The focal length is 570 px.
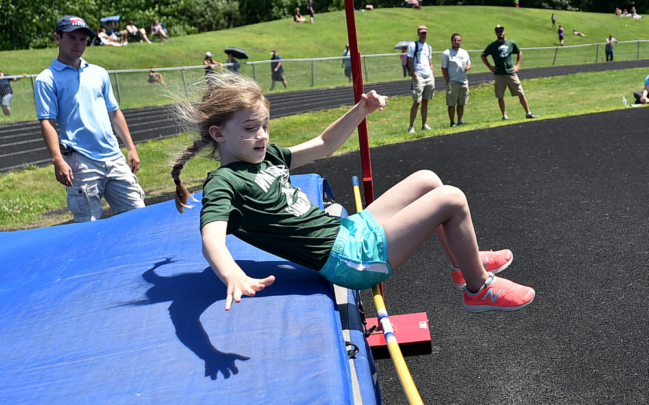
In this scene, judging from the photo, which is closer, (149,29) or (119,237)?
(119,237)

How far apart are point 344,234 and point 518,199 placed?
3.91 metres

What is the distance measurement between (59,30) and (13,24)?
41205mm

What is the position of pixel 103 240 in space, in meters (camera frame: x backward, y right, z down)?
(-3.64, -1.41, 0.24)

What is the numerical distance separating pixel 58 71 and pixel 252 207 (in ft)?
9.30

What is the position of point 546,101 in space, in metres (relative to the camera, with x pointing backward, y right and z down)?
(-14.69, 5.72, -2.59)

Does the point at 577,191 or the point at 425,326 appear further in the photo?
the point at 577,191

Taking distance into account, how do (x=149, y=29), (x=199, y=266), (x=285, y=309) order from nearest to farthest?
(x=285, y=309) < (x=199, y=266) < (x=149, y=29)

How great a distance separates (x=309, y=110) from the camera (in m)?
17.0

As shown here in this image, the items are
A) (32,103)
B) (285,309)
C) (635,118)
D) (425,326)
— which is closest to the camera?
(285,309)

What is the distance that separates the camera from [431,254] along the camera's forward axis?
4.93 meters

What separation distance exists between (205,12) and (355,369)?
5253cm

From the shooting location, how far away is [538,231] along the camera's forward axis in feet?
17.0

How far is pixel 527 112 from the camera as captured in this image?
11.2 m

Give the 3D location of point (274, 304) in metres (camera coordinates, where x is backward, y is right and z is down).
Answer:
(-2.50, -0.22, 0.45)

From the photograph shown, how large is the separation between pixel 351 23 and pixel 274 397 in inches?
94.0

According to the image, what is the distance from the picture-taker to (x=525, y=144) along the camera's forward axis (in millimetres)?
8633

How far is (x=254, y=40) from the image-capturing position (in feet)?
124

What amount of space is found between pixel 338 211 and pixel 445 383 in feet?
5.37

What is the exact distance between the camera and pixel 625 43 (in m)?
32.7

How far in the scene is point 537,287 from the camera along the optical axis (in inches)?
162

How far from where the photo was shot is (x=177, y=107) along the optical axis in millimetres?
2846

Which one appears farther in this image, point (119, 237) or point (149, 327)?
point (119, 237)
